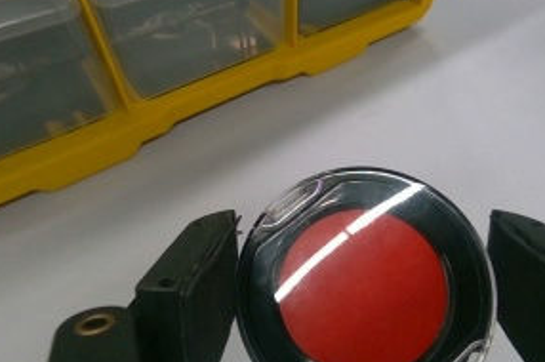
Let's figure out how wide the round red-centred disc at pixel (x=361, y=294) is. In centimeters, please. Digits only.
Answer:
3.4
